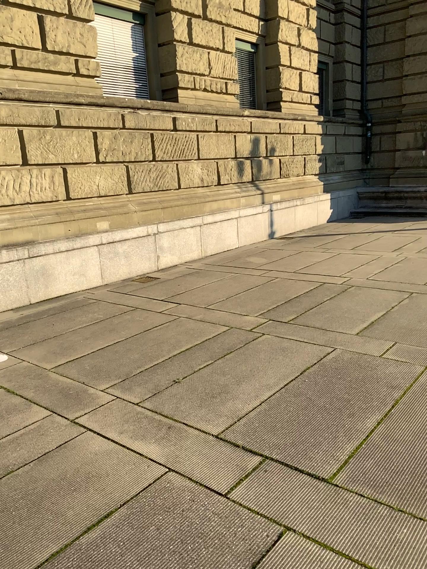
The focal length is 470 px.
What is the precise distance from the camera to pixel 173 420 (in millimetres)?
3096

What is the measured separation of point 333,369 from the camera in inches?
146

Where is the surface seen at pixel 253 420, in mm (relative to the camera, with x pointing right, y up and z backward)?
(265, -920, -3051)

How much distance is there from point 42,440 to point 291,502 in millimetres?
1646

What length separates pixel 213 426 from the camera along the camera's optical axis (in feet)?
9.89

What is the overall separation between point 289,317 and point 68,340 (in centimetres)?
227

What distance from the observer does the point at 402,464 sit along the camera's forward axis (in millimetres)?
2469

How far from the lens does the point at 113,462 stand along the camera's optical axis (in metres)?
2.66

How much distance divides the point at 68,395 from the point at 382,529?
7.81 ft

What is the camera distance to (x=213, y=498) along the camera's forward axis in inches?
91.7

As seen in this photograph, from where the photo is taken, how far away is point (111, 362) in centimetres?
412

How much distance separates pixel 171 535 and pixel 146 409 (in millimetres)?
1210

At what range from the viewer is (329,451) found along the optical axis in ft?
8.83

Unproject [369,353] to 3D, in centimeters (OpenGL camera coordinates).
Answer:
(132, -64, -398)

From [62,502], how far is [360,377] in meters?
2.23

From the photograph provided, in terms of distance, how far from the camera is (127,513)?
226 cm

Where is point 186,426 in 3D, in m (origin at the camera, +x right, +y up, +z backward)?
(-0.16, -0.95, -3.01)
